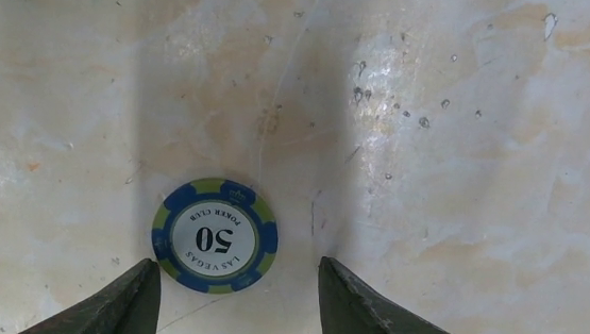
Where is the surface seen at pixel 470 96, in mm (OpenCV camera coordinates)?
(49, -19, 136)

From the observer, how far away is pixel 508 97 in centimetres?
13.7

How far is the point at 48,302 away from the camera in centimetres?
14.9

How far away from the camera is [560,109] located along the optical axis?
0.14 m

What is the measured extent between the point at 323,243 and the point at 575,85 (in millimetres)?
84

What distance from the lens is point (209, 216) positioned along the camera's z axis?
142 mm

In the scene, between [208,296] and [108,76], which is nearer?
[108,76]

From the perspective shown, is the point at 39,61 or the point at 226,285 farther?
the point at 226,285

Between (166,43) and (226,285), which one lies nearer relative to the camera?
(166,43)

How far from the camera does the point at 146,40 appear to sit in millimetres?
125

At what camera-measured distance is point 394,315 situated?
9.7 cm

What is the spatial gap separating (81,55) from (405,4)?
89mm

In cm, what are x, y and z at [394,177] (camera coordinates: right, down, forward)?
(3.0, 0.3, 14.2)

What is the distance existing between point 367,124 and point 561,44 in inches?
2.17

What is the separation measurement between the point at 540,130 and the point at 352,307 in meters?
0.08

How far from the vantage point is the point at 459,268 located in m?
0.15

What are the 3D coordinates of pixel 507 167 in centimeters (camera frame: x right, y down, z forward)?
(6.3, 0.1, 14.3)

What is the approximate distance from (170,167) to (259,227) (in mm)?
33

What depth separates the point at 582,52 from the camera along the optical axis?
0.13 metres

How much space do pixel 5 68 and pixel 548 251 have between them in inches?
6.86

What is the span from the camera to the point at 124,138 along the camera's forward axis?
0.13 meters
